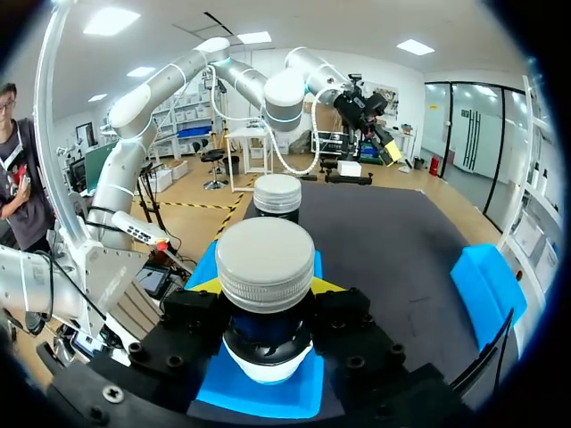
Give the 3D distance separating the cap at (266,260) and point (194,164).
=> Approximately 383.7 centimetres
Give the 3D distance separating point (177,236) and point (223,187).
=> Approximately 106.0 centimetres
Give the 3D distance separating point (194,89) and point (240,325).
=> Approximately 475.5 centimetres
Give the 3D distance separating point (360,210) and point (201,298).
=> Approximately 51.3 centimetres
